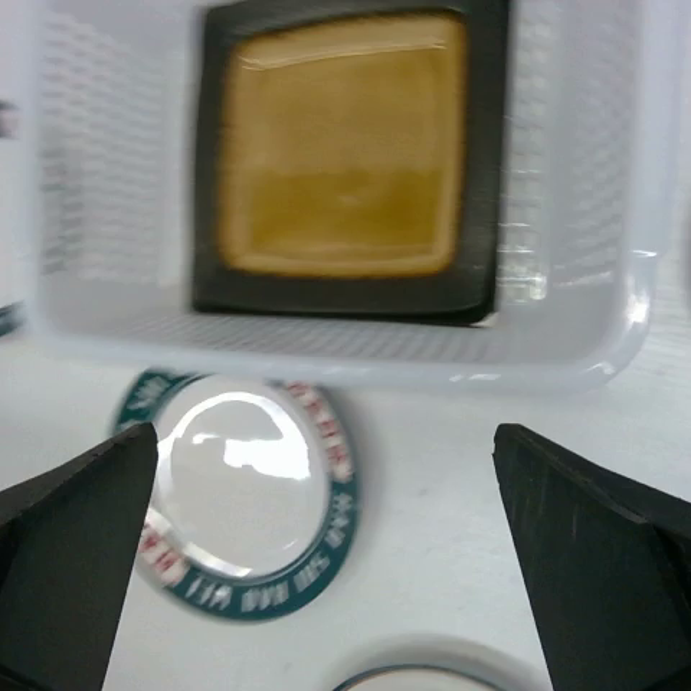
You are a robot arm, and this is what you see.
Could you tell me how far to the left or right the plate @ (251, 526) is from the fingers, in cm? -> left: 5.4 cm
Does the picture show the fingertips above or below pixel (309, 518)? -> above
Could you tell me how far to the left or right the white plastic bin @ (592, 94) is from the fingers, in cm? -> right: 12.9 cm
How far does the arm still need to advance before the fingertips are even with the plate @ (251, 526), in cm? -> around 9.6 cm
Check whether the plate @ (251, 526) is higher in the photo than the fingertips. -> no
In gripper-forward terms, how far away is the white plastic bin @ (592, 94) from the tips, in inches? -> around 7.3 in
